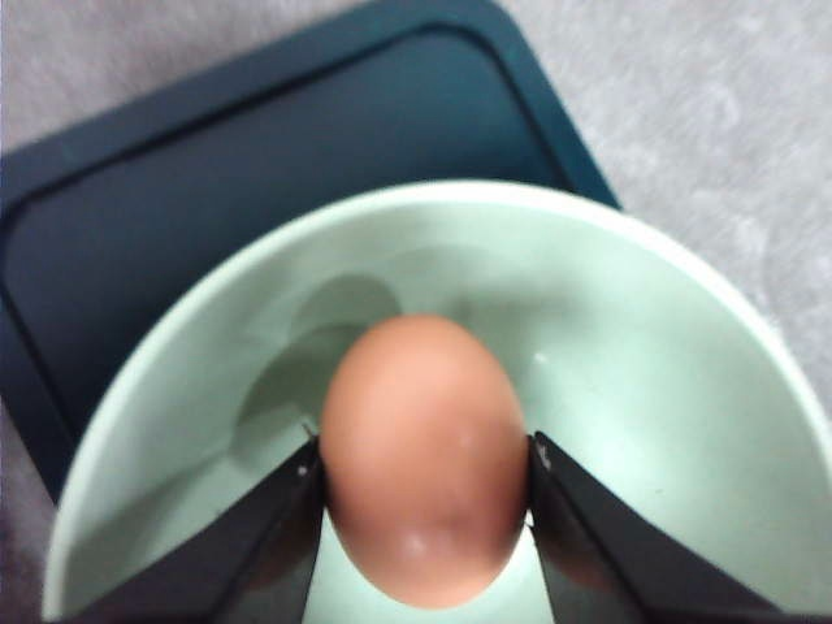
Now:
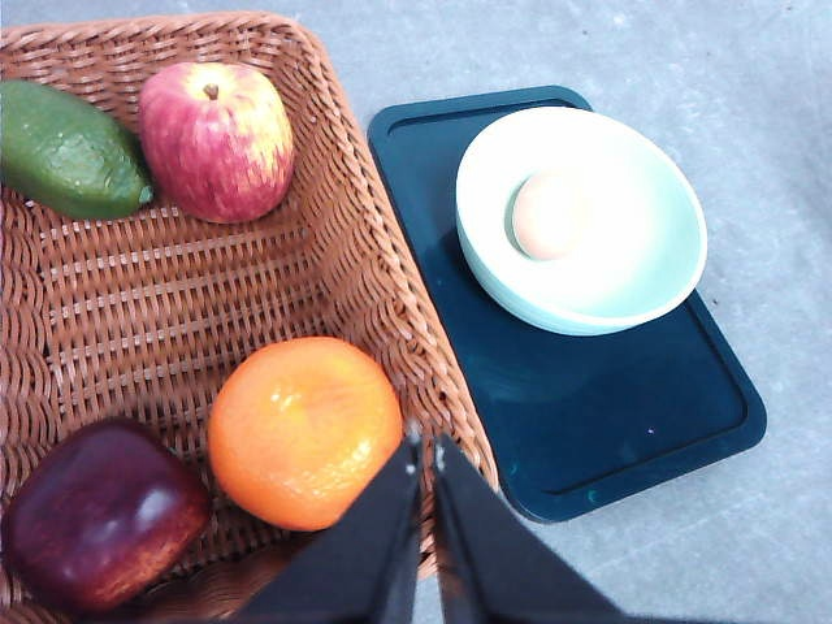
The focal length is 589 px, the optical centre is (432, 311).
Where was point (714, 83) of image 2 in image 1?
out of view
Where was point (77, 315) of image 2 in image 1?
out of view
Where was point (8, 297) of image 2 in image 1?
out of view
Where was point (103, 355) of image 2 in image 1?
out of view
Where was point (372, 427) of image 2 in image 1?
out of view
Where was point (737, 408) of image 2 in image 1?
out of view
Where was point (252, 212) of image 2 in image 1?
out of view
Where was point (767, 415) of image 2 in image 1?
out of view
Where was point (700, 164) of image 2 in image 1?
[783, 113]
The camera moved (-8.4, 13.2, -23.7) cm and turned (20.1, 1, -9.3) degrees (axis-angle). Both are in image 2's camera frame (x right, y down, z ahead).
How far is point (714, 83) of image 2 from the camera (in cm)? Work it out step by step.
Match in image 1: out of view, so can't triangulate
Depth ≈ 47.9 cm
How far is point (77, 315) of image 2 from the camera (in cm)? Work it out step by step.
Match in image 1: out of view, so can't triangulate
Depth ≈ 28.6 cm
